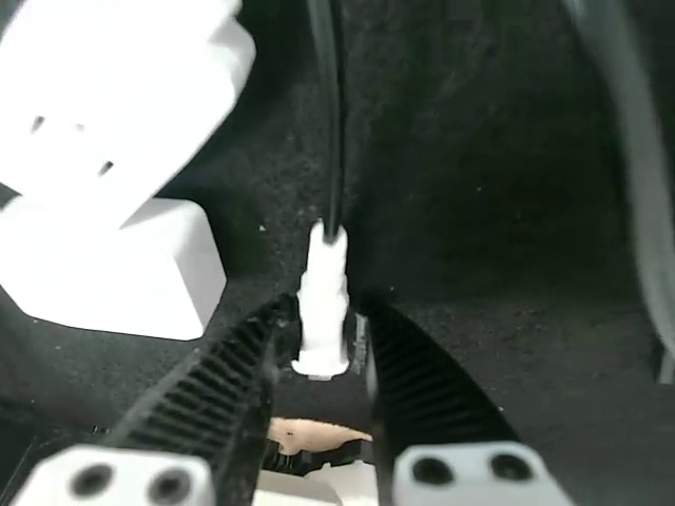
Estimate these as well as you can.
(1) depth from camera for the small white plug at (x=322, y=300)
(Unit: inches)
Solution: 4.6 in
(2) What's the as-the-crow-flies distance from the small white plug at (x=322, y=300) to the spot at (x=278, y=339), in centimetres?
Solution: 1.4 cm
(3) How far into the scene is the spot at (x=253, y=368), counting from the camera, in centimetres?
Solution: 10.1 cm
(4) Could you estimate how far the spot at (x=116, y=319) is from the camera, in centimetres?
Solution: 11.3 cm
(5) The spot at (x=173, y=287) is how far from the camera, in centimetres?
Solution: 10.2 cm
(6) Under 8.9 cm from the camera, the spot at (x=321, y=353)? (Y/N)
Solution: N
